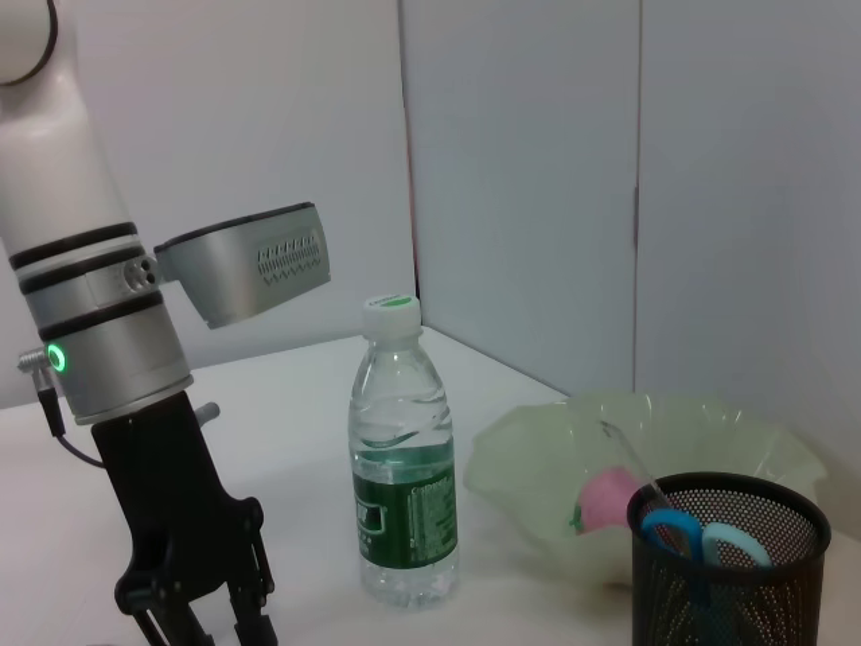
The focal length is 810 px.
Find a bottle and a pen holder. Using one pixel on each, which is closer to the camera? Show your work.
Bottle: pixel (401, 443), depth: about 44.1 cm
Pen holder: pixel (689, 602), depth: about 33.3 cm
Compare the depths: 33.3 < 44.1
Closer to the camera: pen holder
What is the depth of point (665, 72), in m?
0.578
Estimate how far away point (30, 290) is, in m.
0.341
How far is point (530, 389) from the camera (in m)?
0.786
